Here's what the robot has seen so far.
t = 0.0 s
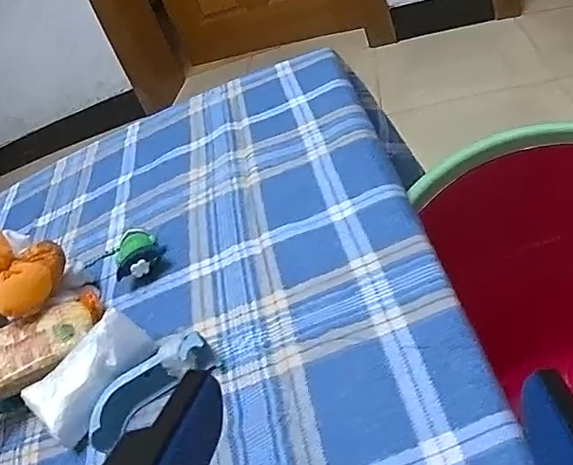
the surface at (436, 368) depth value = 20.0 cm
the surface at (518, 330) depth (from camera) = 40.4 cm
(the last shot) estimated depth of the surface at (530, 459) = 15.8 cm
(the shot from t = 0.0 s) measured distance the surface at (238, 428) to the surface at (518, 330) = 28.0 cm
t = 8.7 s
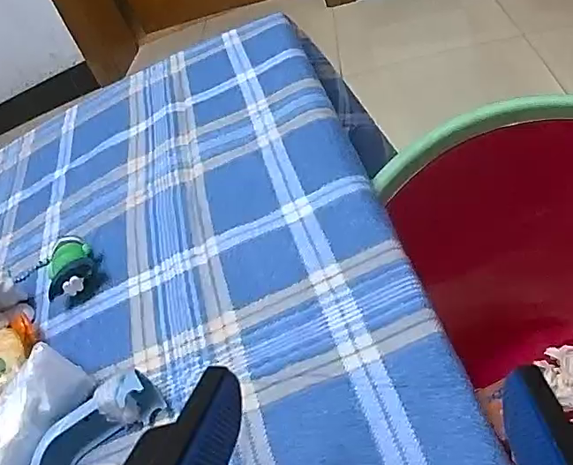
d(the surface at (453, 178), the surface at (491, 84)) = 98.9 cm
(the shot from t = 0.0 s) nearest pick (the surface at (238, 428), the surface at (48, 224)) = The surface at (238, 428)
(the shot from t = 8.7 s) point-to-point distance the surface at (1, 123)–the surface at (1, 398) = 218.5 cm
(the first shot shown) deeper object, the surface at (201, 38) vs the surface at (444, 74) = The surface at (201, 38)
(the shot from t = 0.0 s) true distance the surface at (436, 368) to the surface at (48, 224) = 34.9 cm
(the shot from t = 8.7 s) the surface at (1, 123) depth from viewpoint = 202.5 cm
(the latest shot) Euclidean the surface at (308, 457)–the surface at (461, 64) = 126.4 cm
